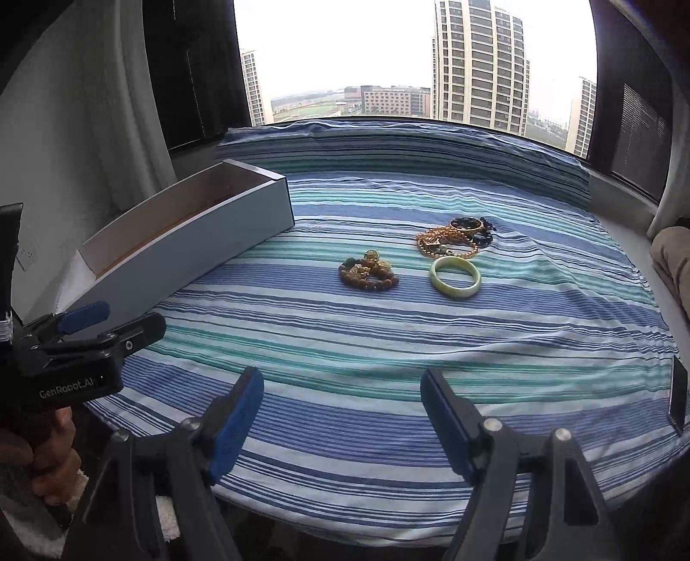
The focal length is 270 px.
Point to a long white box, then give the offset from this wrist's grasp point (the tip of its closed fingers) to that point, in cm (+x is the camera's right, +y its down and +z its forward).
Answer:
(194,241), offset (-23.2, -12.5, 23.7)

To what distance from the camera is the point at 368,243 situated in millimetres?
428

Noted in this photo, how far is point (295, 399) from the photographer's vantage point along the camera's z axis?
0.26 metres

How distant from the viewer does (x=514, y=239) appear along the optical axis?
412 mm

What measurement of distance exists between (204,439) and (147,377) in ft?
0.96

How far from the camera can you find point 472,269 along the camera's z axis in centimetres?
35.8

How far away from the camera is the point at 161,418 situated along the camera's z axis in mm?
234

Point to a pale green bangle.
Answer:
(454, 276)

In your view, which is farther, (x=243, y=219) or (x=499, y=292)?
(x=243, y=219)

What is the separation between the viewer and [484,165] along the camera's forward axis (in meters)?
0.58

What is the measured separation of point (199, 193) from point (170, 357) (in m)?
0.48

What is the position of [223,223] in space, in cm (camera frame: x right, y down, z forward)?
(-18.9, -11.9, 38.7)

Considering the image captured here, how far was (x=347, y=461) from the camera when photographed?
0.21 metres

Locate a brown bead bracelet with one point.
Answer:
(367, 272)

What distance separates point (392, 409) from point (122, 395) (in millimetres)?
348

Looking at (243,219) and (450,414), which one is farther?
(243,219)

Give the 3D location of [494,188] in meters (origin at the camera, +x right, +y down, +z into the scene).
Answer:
(0.401, -0.284, 0.566)

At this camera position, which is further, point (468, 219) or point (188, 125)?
point (188, 125)

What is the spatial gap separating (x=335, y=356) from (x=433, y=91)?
851mm

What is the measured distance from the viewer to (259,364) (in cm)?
28.6
